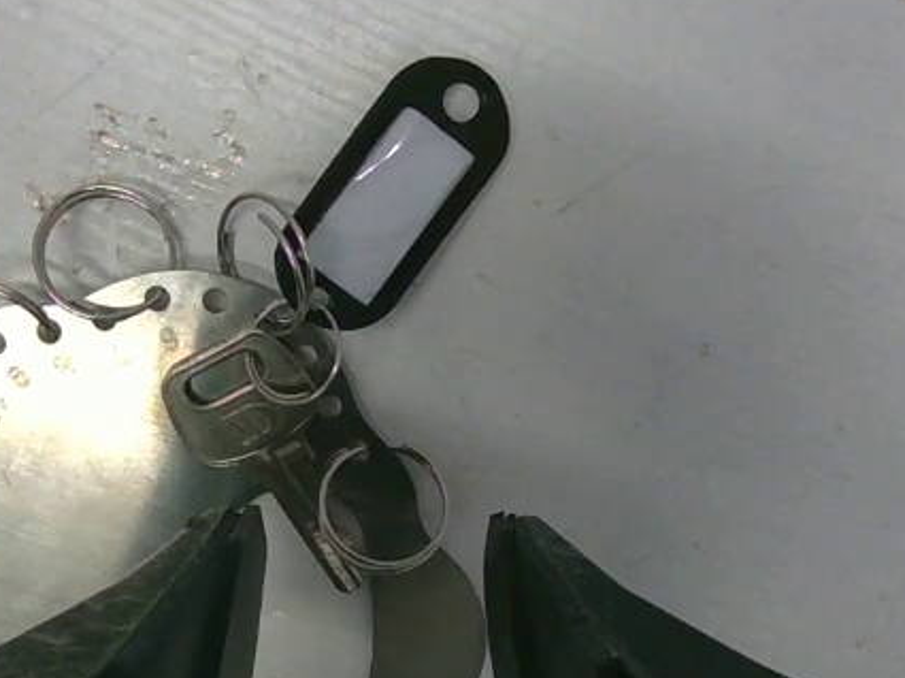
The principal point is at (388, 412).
Query: Roughly where is the black tag relative to the camera, in centimetres? Use x right, y down, z forward for the axes and give x, y, z.
Result: (0.8, -5.2, 15.0)
